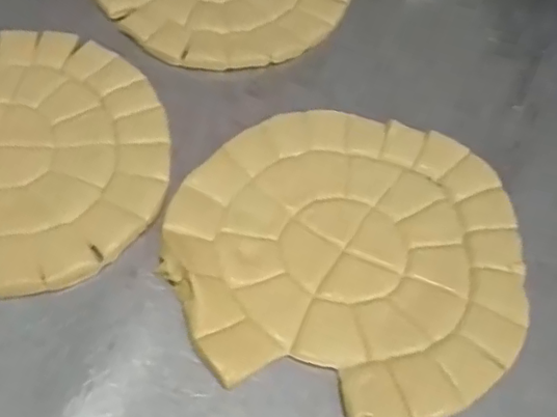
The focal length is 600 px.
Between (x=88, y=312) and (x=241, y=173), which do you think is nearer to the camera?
(x=88, y=312)

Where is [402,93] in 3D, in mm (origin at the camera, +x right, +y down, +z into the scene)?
(134, -125, 670)

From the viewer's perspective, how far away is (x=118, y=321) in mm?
476

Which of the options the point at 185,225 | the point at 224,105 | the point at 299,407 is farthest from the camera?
the point at 224,105

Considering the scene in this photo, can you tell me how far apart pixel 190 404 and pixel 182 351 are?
41mm

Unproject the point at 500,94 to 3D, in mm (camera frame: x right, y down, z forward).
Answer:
(244, -126, 695)

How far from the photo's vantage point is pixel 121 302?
484 mm

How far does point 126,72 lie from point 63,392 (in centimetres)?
32.5

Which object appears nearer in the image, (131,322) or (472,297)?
(131,322)

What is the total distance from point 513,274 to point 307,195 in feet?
0.631

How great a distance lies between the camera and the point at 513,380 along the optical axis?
19.93 inches

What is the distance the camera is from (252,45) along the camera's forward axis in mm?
655

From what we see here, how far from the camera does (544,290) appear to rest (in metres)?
0.553

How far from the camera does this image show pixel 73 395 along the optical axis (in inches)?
17.43

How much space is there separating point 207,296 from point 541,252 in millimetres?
310

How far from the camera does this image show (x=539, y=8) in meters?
0.826

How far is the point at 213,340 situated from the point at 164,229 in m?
0.103

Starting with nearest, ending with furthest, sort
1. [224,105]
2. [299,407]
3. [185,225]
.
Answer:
[299,407] < [185,225] < [224,105]

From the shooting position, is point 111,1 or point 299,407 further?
point 111,1

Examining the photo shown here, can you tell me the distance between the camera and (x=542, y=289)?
1.817ft

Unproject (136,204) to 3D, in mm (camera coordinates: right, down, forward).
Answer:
(-126, -3, 528)

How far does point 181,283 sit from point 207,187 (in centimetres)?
9.9

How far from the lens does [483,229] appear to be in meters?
0.564
